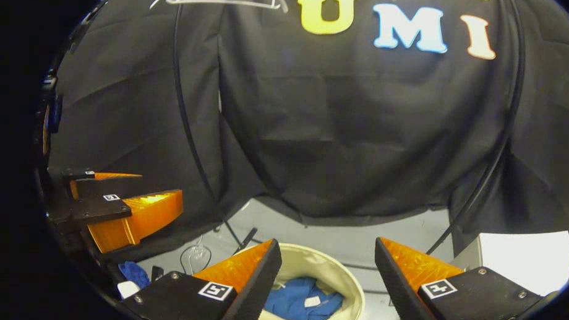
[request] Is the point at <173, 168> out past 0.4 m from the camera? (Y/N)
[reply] Y
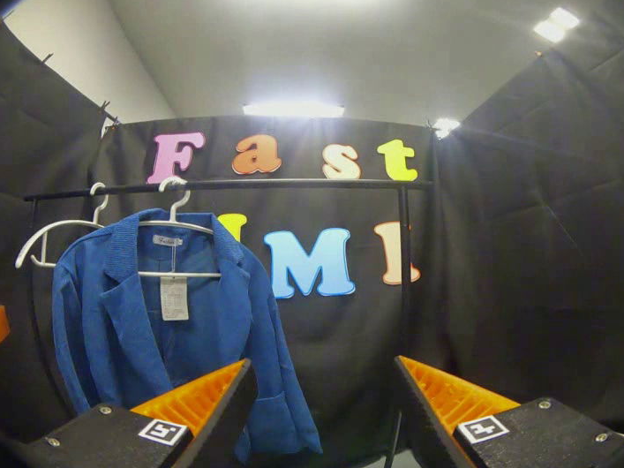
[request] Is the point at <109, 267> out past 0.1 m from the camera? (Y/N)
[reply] Y
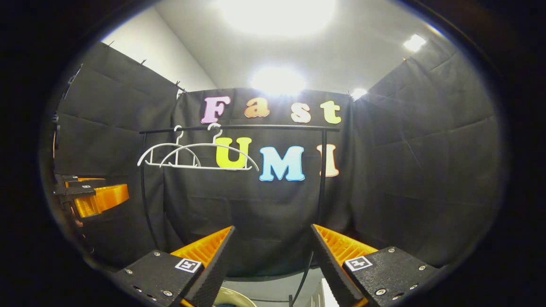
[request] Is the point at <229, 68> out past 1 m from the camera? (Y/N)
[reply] Y
